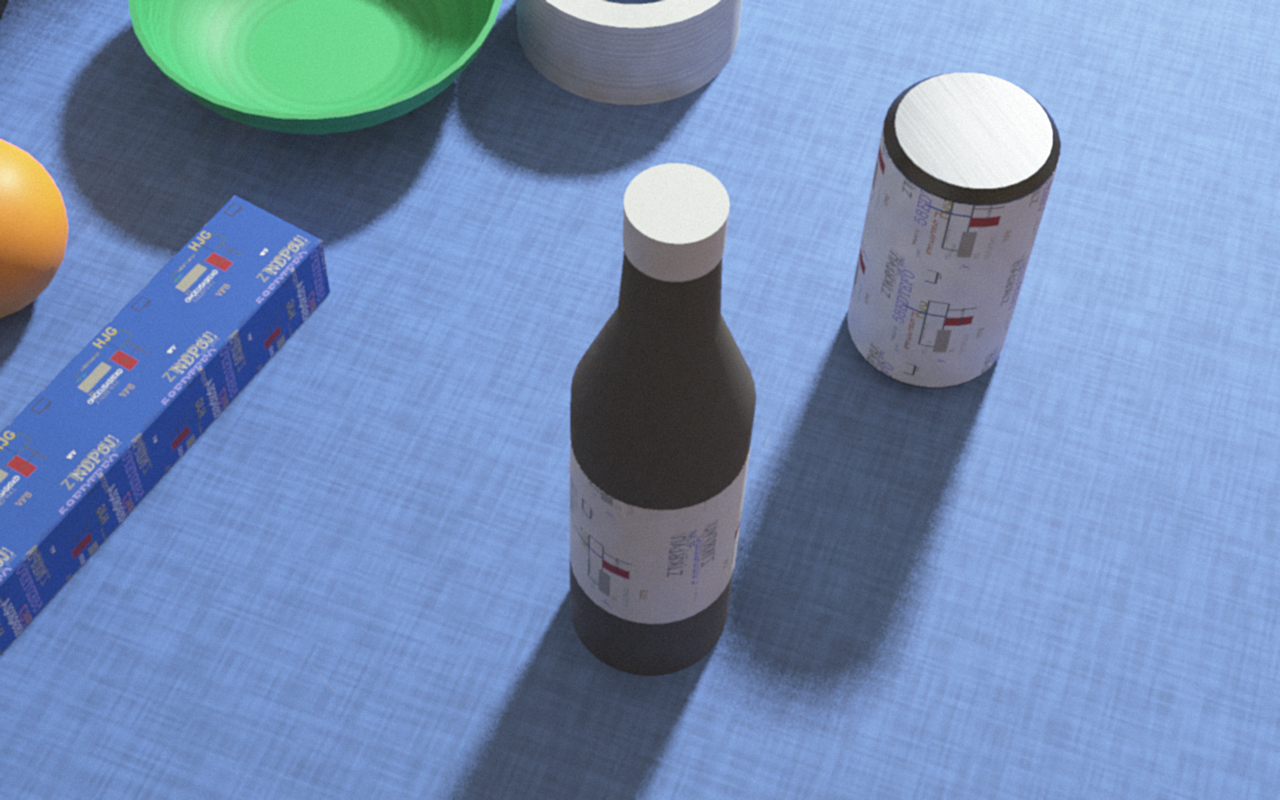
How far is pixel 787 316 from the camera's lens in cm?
83.3

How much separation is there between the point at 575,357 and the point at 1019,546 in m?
0.20

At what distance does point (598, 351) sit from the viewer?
2.025ft

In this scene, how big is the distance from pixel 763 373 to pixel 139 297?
0.25 metres

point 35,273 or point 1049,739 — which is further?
point 35,273

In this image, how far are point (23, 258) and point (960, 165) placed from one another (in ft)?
1.20

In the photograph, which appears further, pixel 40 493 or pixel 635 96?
pixel 635 96

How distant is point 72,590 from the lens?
74.7cm

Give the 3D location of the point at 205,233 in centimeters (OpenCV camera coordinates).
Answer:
(-17.6, -6.7, 80.4)

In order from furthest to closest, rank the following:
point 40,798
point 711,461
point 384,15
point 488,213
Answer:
point 384,15
point 488,213
point 40,798
point 711,461

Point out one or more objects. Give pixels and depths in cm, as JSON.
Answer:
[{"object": "bottle", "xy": [660, 438], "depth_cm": 61.4}]

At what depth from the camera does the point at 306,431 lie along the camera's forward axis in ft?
2.60

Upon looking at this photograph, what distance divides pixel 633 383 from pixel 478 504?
0.19 metres

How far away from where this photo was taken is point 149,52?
0.85 metres

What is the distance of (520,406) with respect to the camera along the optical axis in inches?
31.59

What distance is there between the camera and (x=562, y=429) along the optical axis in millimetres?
796

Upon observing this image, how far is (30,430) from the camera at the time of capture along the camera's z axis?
746mm

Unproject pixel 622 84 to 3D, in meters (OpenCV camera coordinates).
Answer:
(-0.008, -0.142, 0.890)
